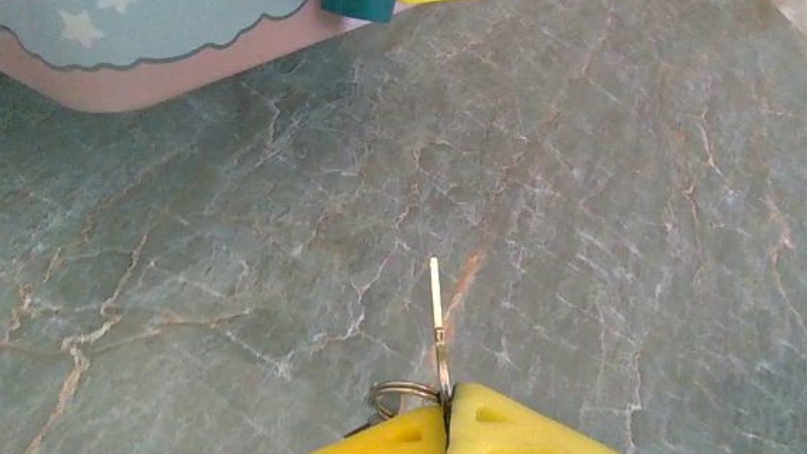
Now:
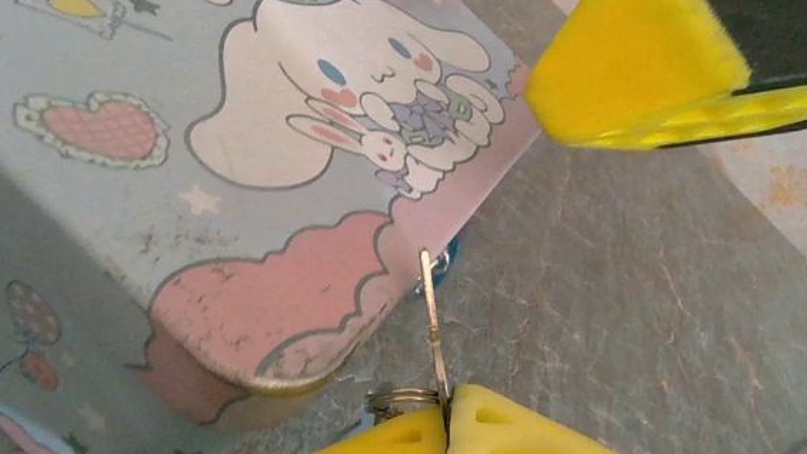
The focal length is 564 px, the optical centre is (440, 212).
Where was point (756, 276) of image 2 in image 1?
out of view
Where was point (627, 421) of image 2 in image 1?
[614, 247]
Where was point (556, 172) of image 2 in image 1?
[590, 31]
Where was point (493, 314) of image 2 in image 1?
[487, 143]
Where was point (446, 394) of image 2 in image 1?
on the gripper
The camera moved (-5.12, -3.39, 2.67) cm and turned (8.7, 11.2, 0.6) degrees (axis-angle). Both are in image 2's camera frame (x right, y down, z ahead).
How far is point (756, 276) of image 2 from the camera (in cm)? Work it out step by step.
Same point in image 1: out of view, so can't triangulate
Estimated depth ≈ 46.6 cm
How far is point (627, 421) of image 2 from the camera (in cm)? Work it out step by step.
Same point in image 1: (614, 247)
Lens distortion: small
With the camera's turn undone = (614, 247) rotated by (-8.7, -11.2, -0.6) degrees = (502, 330)
Shift in x = 502 − 627 = -125 px
Pixels from centre = 502 − 440 = 62 px
Depth = (focal length × move right − pixels from centre × move ahead) / shift = (564 × (-5.12) − 62 × 2.67) / (-125) = (-2887.68 − 165.54) / (-125) = -3053.22 / (-125) = 24.4 cm
